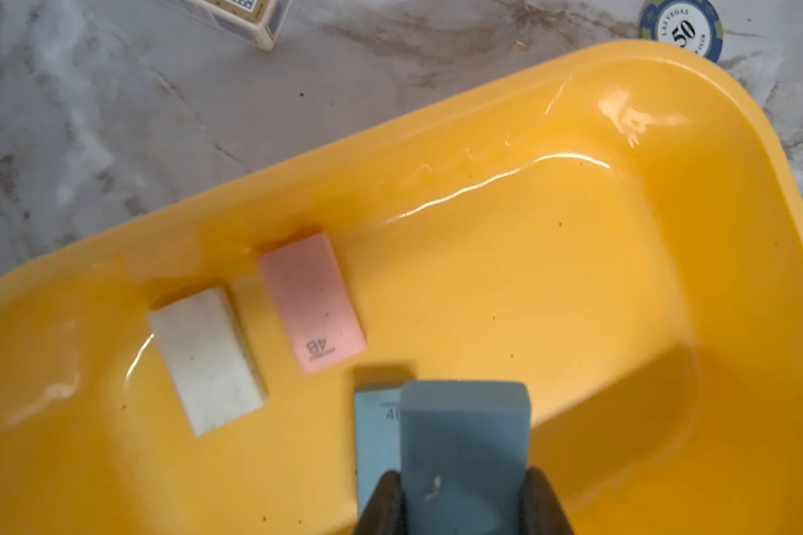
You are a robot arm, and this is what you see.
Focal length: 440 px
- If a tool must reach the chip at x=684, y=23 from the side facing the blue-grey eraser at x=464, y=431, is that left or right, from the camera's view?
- left
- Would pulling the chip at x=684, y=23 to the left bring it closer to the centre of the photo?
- yes
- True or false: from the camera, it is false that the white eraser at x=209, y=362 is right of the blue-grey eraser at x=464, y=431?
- true
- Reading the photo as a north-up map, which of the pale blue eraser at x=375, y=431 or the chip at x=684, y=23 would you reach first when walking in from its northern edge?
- the chip
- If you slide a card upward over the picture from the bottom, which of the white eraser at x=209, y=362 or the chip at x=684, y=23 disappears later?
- the chip
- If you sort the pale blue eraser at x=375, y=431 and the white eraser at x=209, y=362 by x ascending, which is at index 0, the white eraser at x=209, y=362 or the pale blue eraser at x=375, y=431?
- the white eraser
